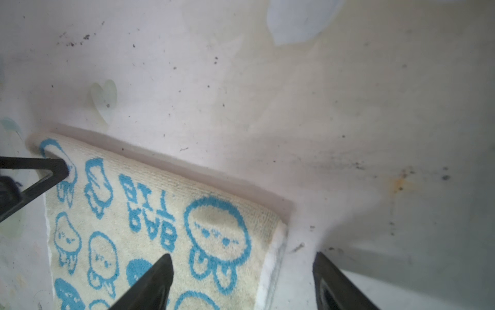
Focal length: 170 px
<question>How far away does the towel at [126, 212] sit from the point where this was shot (centimetres)?</question>
<answer>14.9</answer>
<question>Does the end effector need a leftward or rightward shift to align with the towel?</question>
<answer>left</answer>
